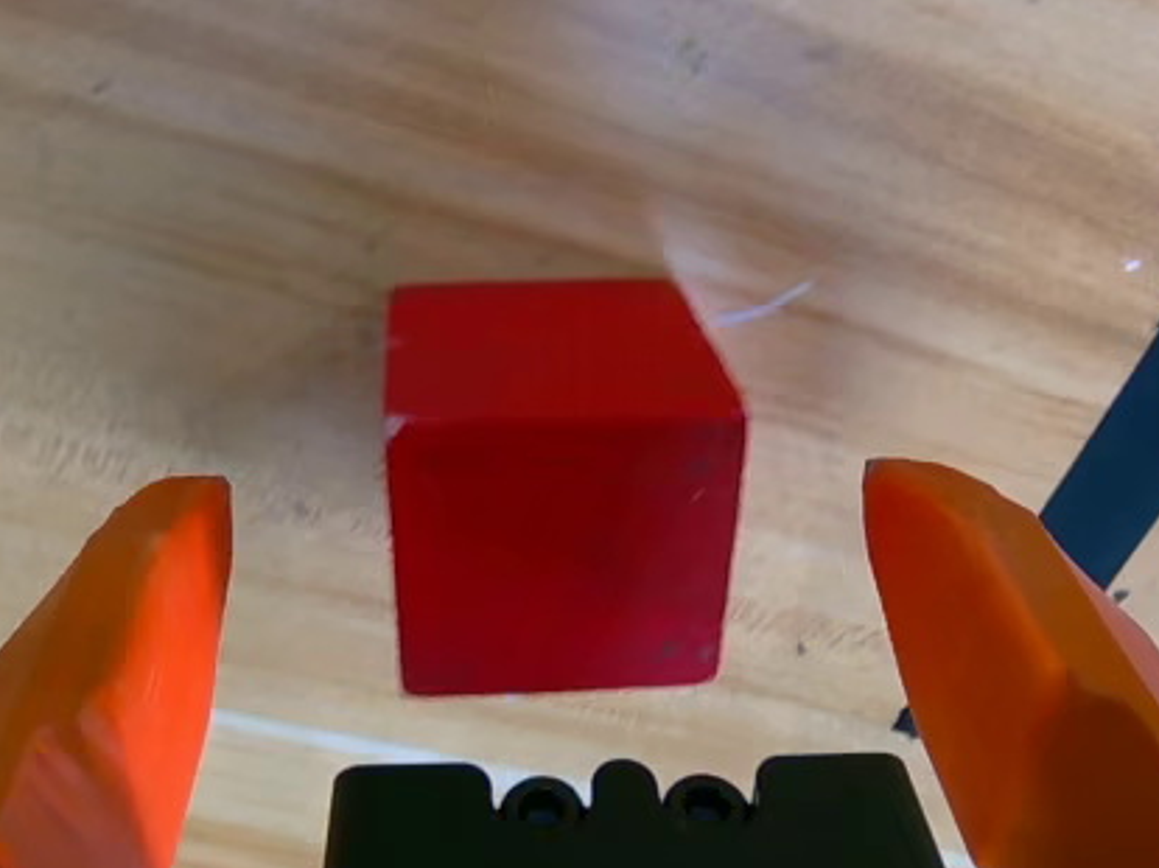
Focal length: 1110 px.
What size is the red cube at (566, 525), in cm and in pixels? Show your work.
Actual size ≈ 5.3 cm
Endpoints: (562, 285), (570, 688)
Size in the image = √((570 - 562)² + (688 - 285)²) = 403 px
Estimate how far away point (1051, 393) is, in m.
0.166
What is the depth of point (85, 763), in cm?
9.8
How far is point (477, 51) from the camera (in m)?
0.137
